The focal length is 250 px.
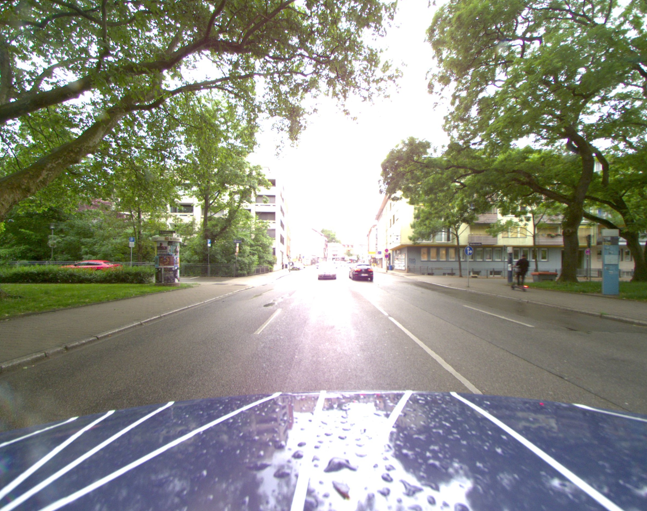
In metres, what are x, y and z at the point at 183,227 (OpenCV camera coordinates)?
(-18.54, -3.67, 33.72)

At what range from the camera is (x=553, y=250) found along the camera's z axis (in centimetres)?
3507

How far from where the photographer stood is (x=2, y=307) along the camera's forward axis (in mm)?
7121

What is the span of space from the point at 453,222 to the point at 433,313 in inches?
679

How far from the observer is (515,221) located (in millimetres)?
30077

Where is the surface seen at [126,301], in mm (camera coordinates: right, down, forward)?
(-7723, 1799, 9873)

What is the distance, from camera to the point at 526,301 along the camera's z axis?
10594 millimetres

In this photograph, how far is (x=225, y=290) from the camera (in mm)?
14885

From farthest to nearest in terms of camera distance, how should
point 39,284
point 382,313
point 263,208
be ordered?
point 263,208 → point 39,284 → point 382,313

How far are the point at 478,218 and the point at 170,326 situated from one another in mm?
29762

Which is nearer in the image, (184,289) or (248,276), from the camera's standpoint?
(184,289)

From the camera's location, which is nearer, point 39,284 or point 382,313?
point 382,313

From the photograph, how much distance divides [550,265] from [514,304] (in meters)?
34.3

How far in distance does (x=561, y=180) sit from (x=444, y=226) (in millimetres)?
11981

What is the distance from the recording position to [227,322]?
7215 millimetres

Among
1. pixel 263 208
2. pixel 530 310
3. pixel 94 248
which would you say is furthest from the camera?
pixel 263 208

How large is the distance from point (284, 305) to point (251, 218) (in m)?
22.2

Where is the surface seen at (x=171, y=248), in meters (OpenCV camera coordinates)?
(-8.40, -0.36, 14.08)

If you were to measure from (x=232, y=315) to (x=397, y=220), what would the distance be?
1317 inches

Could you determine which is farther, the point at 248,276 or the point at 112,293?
the point at 248,276

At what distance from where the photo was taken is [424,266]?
95.2 feet

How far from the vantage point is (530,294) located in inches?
485

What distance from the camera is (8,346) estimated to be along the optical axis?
195 inches
